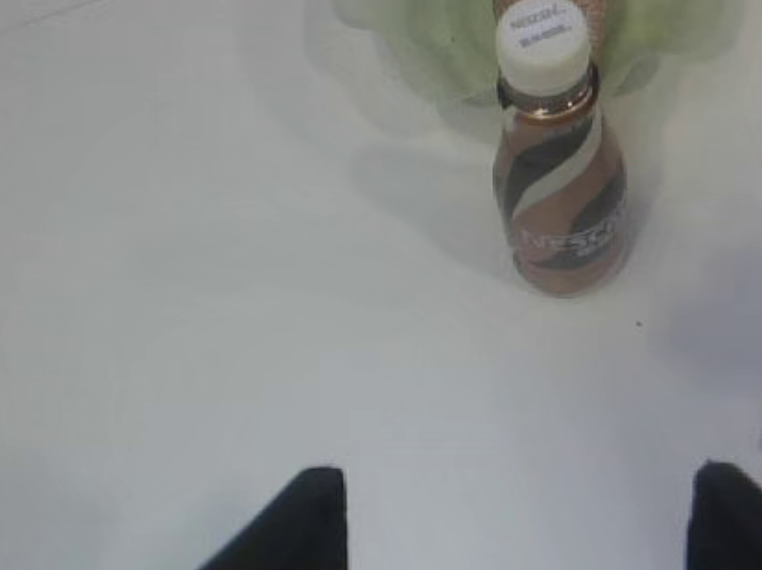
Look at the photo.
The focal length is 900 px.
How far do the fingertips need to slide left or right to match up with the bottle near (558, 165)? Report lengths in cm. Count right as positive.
+1.8
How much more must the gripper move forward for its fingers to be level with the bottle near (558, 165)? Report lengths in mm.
238
